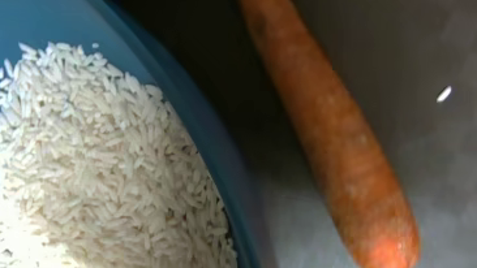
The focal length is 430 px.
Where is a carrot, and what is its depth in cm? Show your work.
Pixel: (357, 184)
Opposite edges: (293, 123), (350, 98)
Apparent size = √((350 − 293)² + (123 − 98)²) = 62 px
Physical size ≈ 2.3 cm
Distance from the camera = focal length × physical size / apparent size = 430 × 2.3 / 62 = 16.0 cm
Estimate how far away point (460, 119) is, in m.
0.17
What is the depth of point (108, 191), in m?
0.15
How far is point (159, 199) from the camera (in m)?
0.15
